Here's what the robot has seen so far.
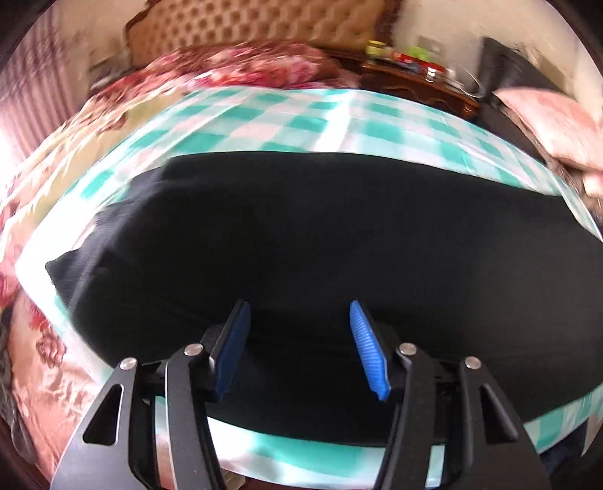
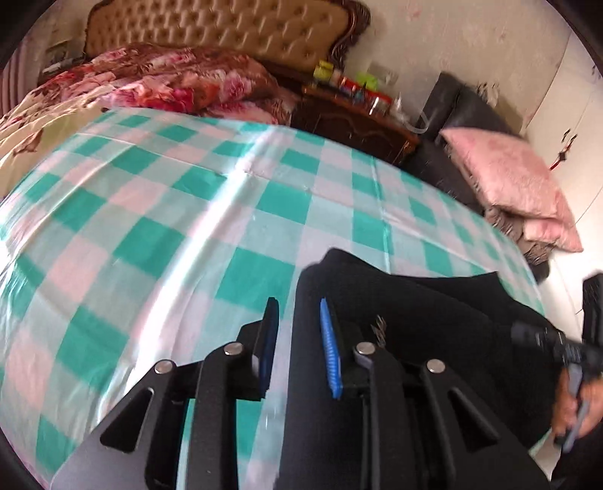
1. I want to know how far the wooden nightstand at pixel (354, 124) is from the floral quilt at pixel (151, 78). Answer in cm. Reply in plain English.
approx 81.1 cm
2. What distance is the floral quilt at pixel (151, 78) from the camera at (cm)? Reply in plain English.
Close to 50.3 cm.
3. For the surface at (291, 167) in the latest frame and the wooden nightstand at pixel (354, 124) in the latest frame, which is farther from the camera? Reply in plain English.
The wooden nightstand at pixel (354, 124) in the latest frame lies farther out.
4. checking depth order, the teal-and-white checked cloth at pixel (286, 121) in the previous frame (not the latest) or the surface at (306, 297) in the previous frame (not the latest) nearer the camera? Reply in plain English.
the surface at (306, 297) in the previous frame (not the latest)
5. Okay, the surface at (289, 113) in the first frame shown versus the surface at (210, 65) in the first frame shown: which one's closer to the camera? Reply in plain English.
It looks like the surface at (289, 113) in the first frame shown is nearer.
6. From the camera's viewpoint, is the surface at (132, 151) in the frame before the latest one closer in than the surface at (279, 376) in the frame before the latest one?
no
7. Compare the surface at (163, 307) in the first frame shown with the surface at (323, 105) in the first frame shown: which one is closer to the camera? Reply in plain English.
It's the surface at (163, 307) in the first frame shown.
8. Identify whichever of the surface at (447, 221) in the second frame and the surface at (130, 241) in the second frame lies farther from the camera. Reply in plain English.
The surface at (447, 221) in the second frame sits farther back.
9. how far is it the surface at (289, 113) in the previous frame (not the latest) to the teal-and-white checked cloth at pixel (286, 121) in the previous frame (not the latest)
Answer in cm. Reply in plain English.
Just about 3.6 cm.
